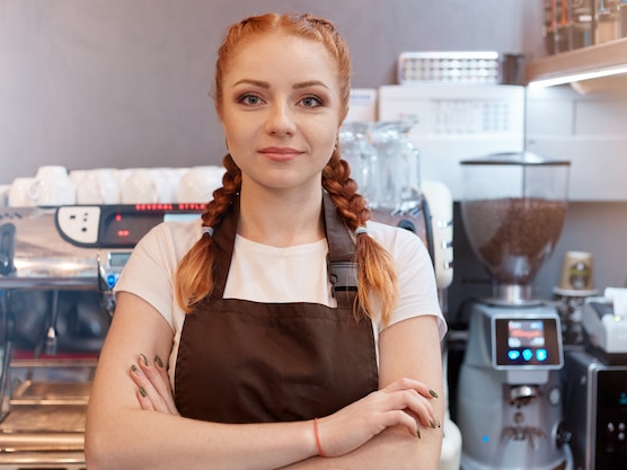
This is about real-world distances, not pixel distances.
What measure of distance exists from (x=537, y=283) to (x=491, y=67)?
2.52ft

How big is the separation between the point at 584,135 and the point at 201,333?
5.42ft

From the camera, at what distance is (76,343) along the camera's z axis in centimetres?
223

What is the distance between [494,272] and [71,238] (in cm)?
129

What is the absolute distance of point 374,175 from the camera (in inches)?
90.8

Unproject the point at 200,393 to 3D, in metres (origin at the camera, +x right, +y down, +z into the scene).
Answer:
(-0.21, 0.29, 1.51)

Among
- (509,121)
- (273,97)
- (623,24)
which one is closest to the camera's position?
(273,97)

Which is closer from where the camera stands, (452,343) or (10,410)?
(10,410)

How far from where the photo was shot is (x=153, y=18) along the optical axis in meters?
2.74

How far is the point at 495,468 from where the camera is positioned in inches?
93.7

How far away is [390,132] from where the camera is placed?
7.65ft

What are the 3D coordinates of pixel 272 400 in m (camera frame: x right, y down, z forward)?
(-0.08, 0.30, 1.50)

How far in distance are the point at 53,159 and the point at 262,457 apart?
1690 mm

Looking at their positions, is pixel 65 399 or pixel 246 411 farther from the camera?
pixel 65 399

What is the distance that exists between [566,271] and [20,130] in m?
1.87

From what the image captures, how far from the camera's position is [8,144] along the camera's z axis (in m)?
2.73

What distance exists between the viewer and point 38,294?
2.23 m

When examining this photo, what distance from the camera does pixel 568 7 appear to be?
2.56 meters

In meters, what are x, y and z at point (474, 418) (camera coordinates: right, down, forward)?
(0.48, 0.54, 2.42)

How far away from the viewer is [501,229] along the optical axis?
2528mm

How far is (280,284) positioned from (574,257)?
144 cm

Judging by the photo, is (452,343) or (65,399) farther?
(452,343)

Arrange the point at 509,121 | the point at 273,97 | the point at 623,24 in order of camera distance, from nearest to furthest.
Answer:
the point at 273,97 → the point at 623,24 → the point at 509,121
